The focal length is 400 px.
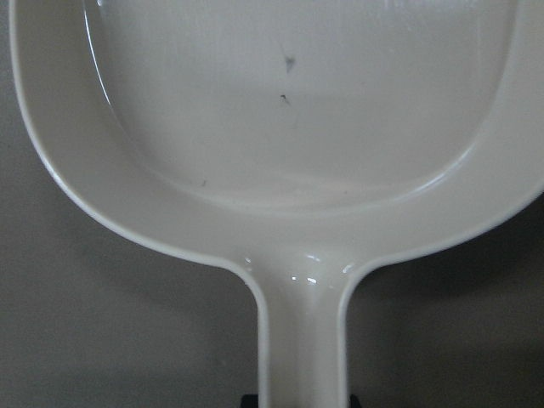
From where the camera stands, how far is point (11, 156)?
199 millimetres

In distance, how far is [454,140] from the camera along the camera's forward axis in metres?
0.176

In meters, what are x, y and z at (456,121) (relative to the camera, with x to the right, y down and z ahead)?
(0.082, -0.037, 0.176)

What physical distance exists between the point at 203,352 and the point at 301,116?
0.422 feet

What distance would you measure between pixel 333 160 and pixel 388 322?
90 mm

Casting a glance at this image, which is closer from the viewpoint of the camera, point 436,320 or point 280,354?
point 280,354

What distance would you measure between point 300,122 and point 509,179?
0.291 feet

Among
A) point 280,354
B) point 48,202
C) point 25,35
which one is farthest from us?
point 48,202

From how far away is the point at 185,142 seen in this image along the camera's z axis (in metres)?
0.188

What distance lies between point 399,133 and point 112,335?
0.174 metres

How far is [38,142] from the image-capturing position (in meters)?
0.159

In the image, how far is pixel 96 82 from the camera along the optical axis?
191 millimetres

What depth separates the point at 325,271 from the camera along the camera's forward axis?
152 millimetres

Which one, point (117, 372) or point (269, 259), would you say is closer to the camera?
point (269, 259)

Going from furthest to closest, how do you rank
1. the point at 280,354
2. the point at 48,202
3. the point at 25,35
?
the point at 48,202, the point at 25,35, the point at 280,354

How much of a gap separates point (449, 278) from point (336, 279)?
0.277 feet

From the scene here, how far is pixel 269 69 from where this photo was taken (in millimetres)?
182

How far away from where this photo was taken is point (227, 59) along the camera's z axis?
184 millimetres

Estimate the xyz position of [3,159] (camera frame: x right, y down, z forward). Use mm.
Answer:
(-136, -24, 199)

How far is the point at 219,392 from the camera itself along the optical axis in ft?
0.675

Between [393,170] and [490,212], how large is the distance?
0.045 meters

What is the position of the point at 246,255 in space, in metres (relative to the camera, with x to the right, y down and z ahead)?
(-0.010, 0.019, 0.155)

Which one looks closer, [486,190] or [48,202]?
[486,190]
